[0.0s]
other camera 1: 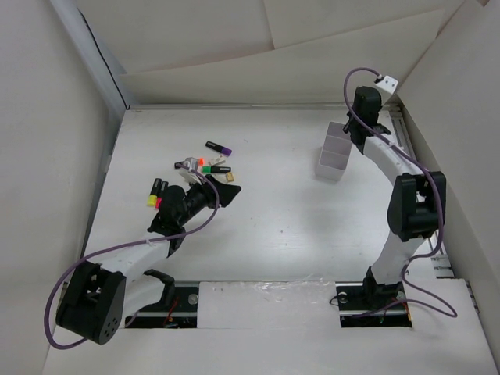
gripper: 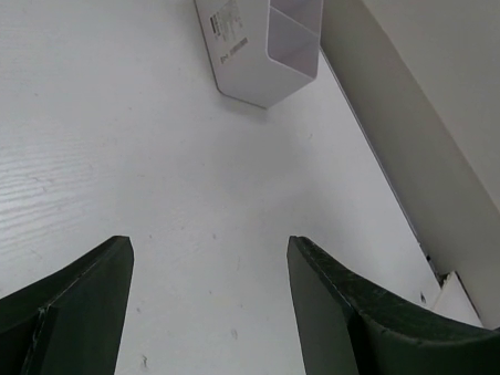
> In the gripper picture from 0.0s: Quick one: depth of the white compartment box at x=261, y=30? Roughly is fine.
43 cm
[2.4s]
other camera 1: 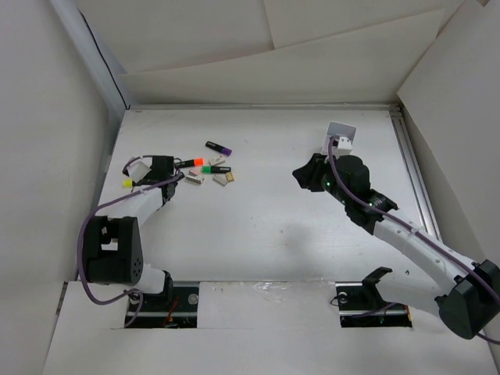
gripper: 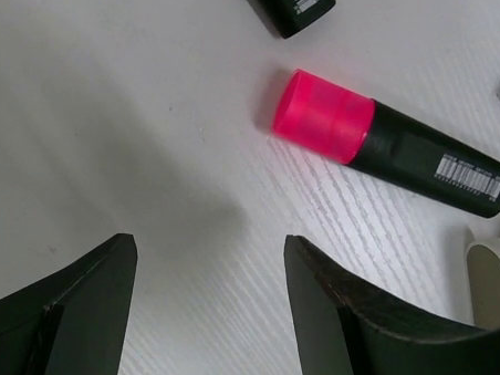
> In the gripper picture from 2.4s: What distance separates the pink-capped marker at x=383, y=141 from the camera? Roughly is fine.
17 cm
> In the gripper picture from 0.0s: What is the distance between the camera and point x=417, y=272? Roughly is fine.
67 cm
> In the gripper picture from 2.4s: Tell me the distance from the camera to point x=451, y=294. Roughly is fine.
20 cm
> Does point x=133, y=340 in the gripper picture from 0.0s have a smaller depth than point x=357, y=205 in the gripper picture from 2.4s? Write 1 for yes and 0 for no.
0
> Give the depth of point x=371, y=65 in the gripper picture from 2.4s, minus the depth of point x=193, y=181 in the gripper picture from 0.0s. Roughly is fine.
-21 cm
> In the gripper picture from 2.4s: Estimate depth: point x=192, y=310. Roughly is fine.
18 cm
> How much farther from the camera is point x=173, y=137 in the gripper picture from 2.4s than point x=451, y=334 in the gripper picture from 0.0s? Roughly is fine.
10 cm
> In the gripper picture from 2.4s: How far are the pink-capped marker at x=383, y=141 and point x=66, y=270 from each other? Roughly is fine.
12 cm
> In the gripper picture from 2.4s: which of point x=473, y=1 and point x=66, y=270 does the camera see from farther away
Point x=473, y=1
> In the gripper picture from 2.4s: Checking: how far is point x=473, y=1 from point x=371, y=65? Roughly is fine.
5 cm
